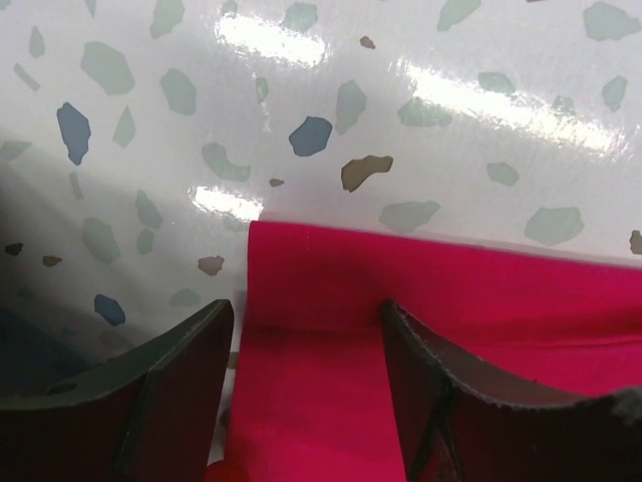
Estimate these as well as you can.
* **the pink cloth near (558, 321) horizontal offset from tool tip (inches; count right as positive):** 3.7
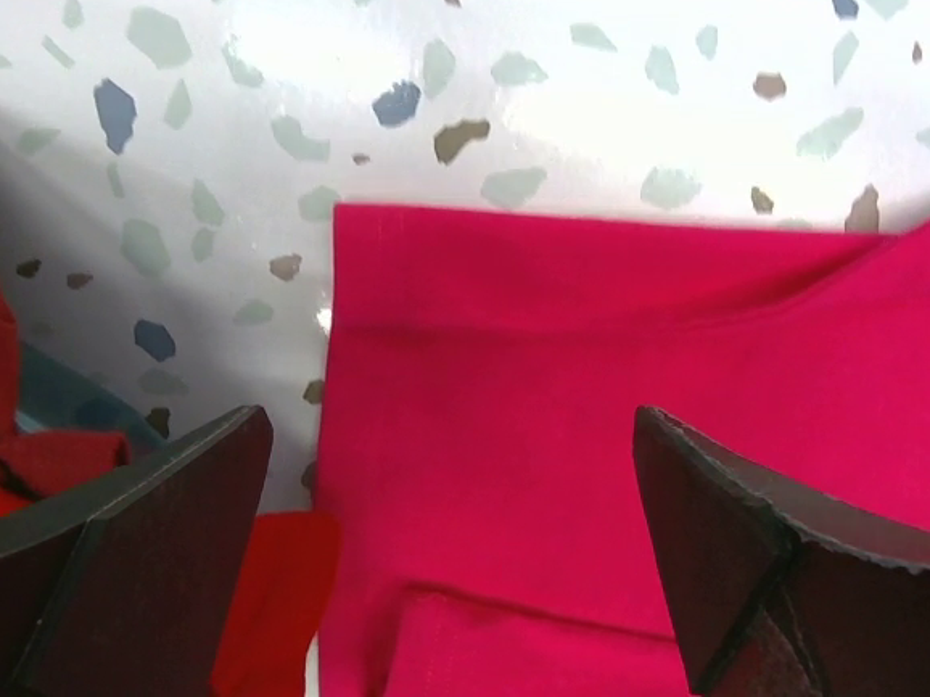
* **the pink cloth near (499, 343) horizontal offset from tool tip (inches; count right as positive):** 0.6
